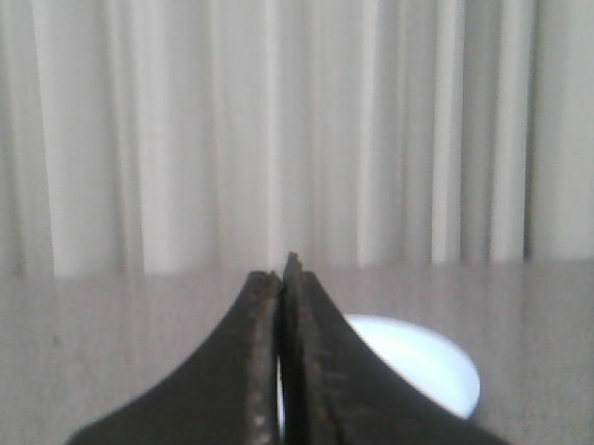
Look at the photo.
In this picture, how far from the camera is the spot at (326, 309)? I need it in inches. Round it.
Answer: About 4 inches from the camera.
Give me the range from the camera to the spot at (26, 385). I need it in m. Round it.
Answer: 0.44 metres, roughly.
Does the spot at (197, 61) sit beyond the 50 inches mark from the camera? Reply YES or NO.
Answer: NO.
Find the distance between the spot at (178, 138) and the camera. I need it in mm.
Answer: Around 698 millimetres.
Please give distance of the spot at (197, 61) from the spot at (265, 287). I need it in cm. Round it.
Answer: 64 centimetres or so.
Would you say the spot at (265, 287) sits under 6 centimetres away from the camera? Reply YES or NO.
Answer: NO.
